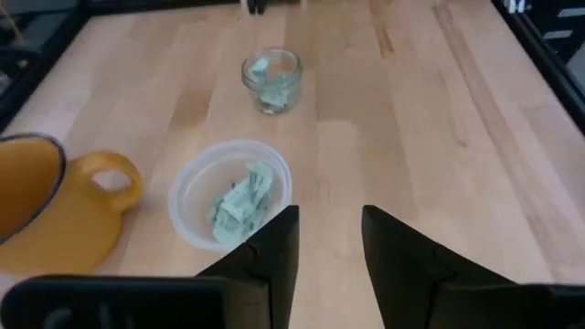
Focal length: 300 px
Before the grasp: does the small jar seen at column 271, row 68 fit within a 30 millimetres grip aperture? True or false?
False
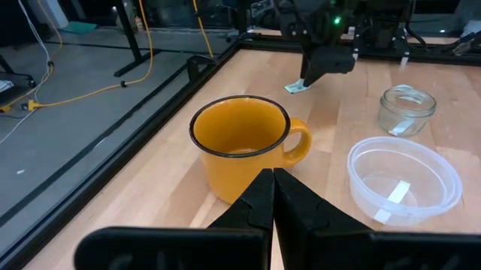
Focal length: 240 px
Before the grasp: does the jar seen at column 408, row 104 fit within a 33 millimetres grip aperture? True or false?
False
